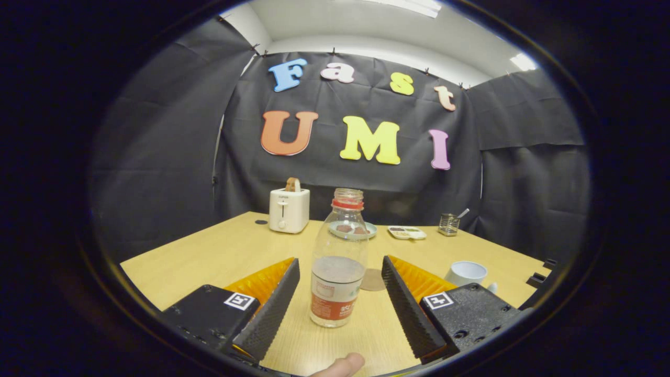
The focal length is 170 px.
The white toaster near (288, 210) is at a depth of 56.1 centimeters.
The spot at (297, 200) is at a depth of 56.8 centimeters.
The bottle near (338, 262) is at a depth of 14.9 centimeters.
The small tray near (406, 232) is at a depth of 65.5 centimeters.
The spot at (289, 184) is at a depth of 65.6 centimeters.
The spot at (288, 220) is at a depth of 56.5 centimeters.
